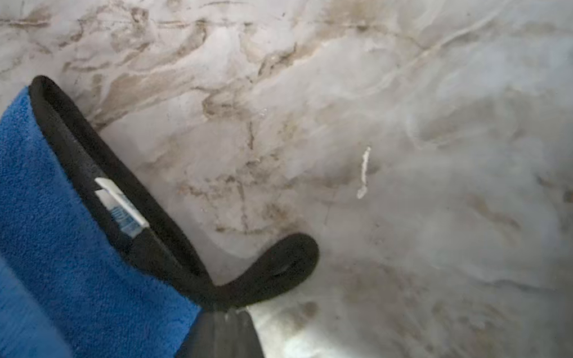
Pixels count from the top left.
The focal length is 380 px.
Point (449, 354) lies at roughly 5.4 in from the camera.
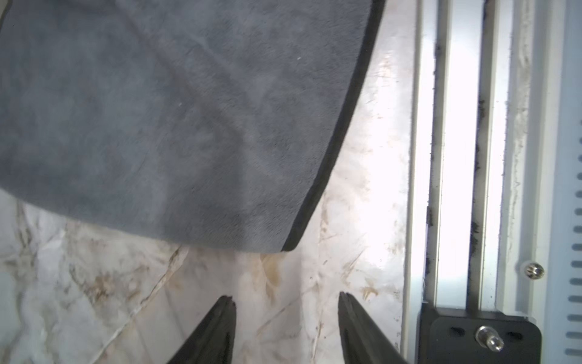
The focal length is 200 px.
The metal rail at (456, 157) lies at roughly 5.6 in from the camera.
